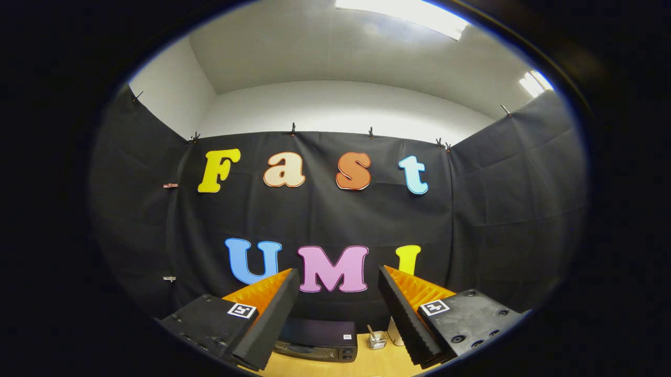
Input: Point (372, 214) — depth, in cm? Digits only.
Output: 88.7
Input: depth from camera for point (345, 217)
Answer in cm. Digits only.
Output: 86.8
Input: Estimate the distance from the camera to point (213, 234). Answer in cm. Digits only.
Output: 74.4
